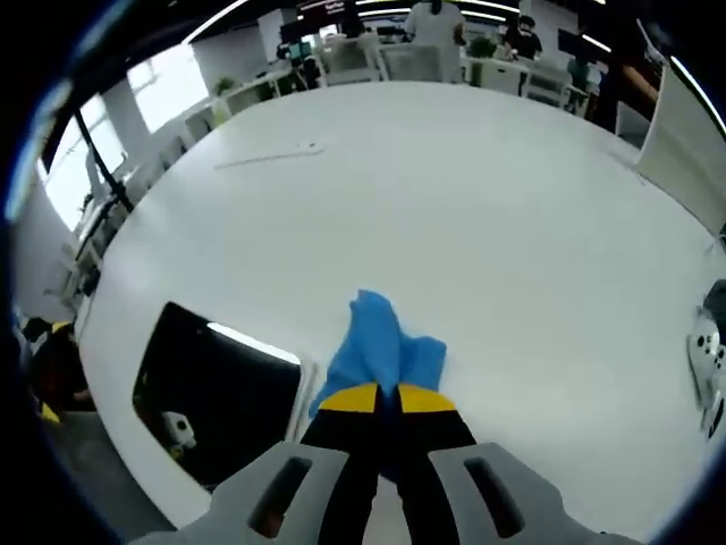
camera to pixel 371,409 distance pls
8.4cm
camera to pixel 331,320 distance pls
19.0cm
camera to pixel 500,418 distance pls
13.3cm
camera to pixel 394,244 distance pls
22.7cm
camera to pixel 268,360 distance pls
17.0cm
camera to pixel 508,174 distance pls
28.0cm
